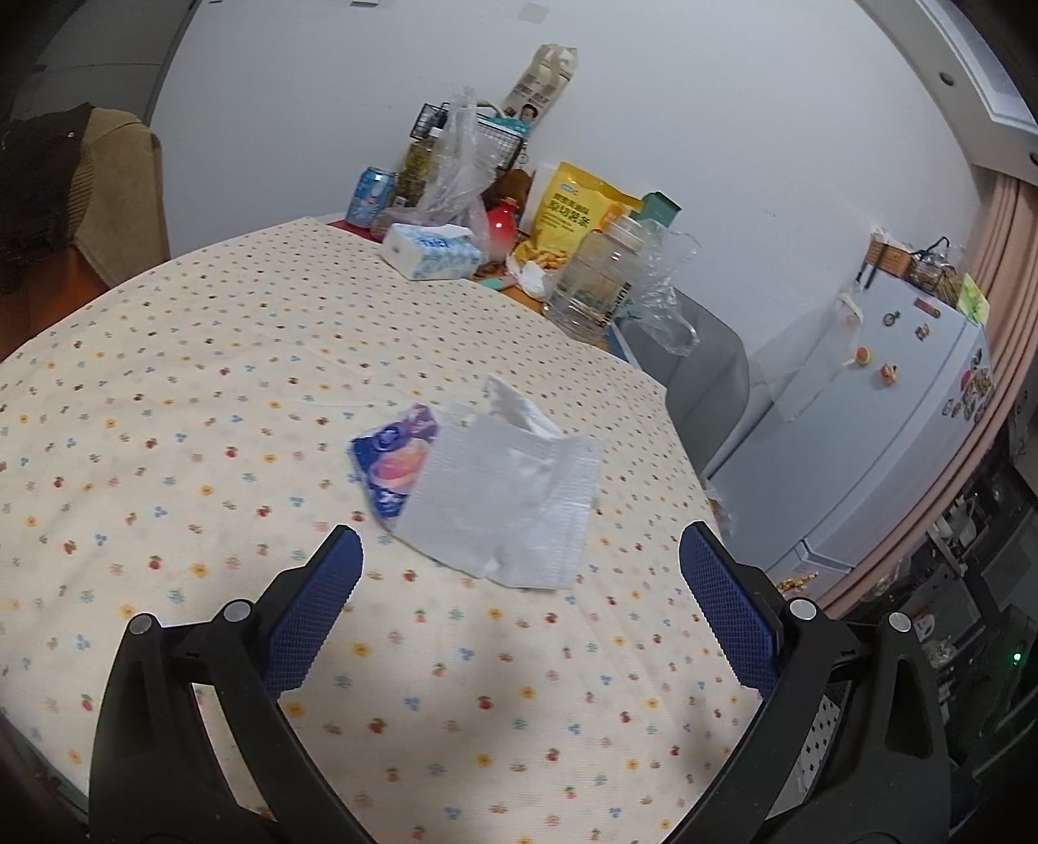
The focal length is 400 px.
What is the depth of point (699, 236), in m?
0.977
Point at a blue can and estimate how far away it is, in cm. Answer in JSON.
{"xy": [373, 191], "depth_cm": 58.7}
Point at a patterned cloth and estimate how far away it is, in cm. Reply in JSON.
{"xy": [178, 429], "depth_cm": 17.9}
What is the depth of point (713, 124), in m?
0.789
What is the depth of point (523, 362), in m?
0.487
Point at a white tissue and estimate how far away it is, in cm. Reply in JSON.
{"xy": [499, 505], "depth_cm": 19.9}
